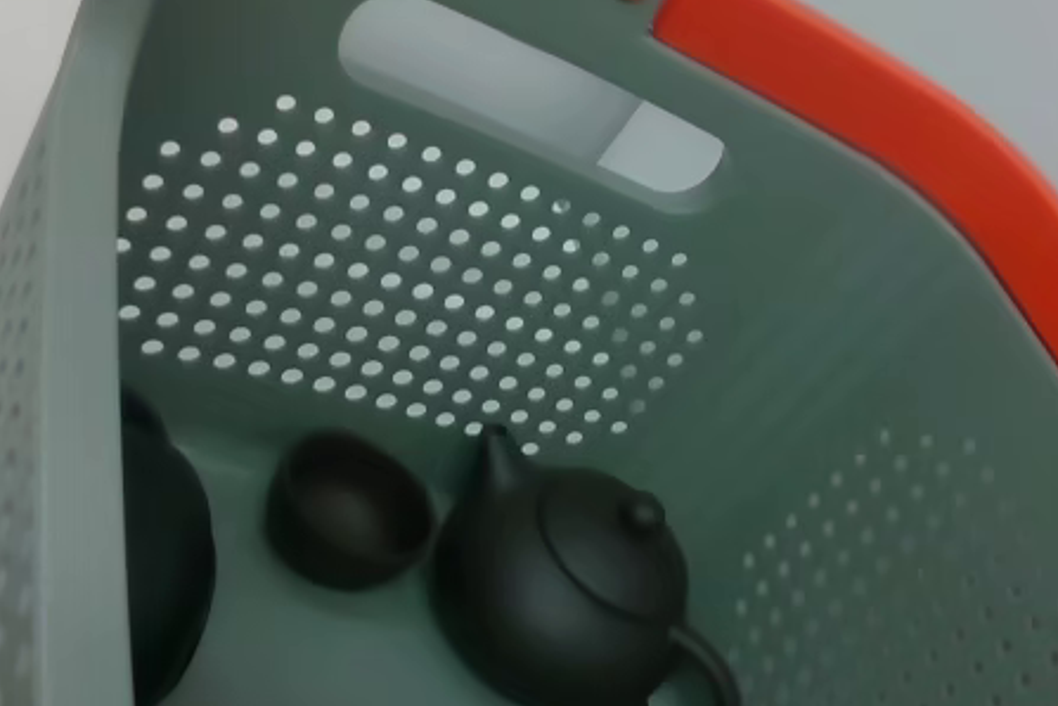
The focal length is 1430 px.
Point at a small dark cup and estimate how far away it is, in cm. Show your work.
Position in the image: (349, 512)
Edges: (275, 479), (423, 553)
Size in pixels = √((423 - 275)² + (553 - 479)²) = 165 px
Actual size ≈ 4.7 cm
Distance from the camera = focal length · actual size / size in pixels = 1430 · 4.7 / 165 = 40.7 cm
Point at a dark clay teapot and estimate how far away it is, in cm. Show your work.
Position in the image: (559, 560)
Edges: (443, 535), (724, 661)
Size in pixels = √((724 - 443)² + (661 - 535)²) = 308 px
Actual size ≈ 9.3 cm
Distance from the camera = focal length · actual size / size in pixels = 1430 · 9.3 / 308 = 43.2 cm
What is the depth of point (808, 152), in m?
0.383
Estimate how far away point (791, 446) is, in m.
0.431
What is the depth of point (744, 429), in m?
0.439
